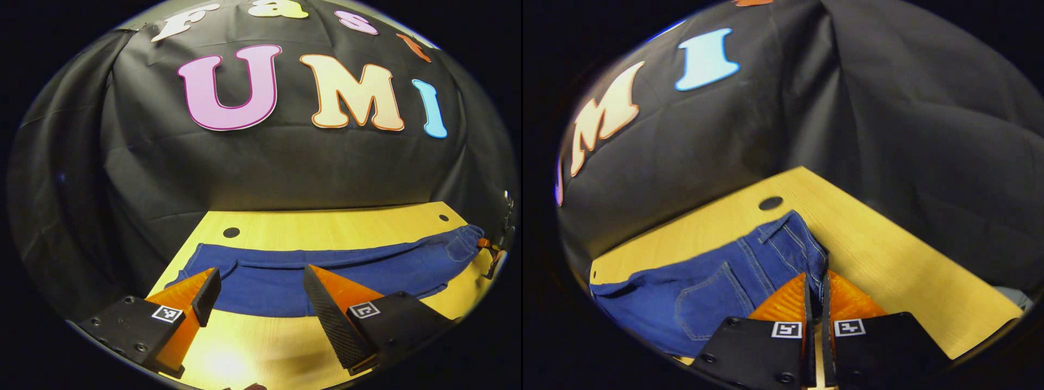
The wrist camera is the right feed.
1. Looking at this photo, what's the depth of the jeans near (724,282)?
Its depth is about 18.9 cm.
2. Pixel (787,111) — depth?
That's 47.1 cm.
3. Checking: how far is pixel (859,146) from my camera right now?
59.3 cm, roughly.
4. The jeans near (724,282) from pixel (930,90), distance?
Approximately 68.1 cm.
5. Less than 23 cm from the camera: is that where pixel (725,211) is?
No.
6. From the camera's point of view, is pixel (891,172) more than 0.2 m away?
Yes.
